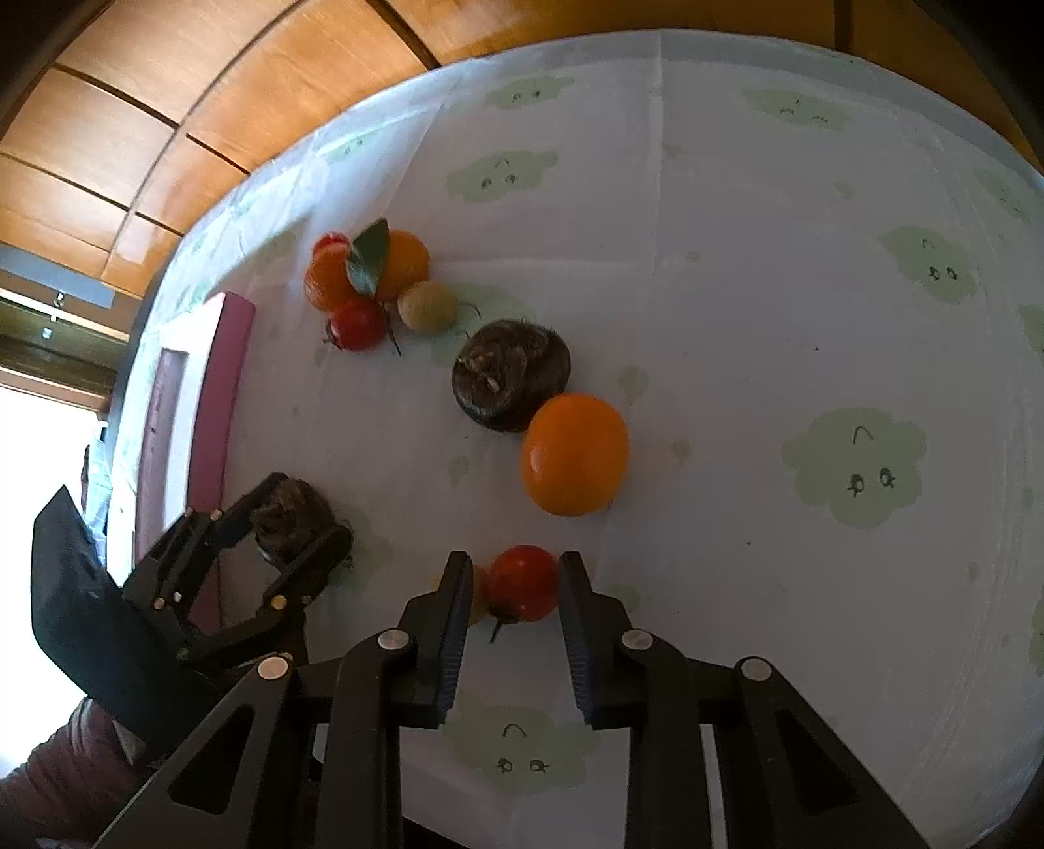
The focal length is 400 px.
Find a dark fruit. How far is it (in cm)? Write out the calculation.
Position in the image: (513, 376)
Edges: (466, 414), (551, 329)
Size in the image = √((551 − 466)² + (414 − 329)²) = 120 px
True size ≈ 4.3 cm
Depth = focal length × true size ÷ size in the image = 400 × 4.3 ÷ 120 = 14.3 cm
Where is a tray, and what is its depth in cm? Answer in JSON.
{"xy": [229, 392], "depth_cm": 23.6}
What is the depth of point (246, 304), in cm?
24.4
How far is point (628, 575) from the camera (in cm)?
13.1
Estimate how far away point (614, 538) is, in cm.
13.5
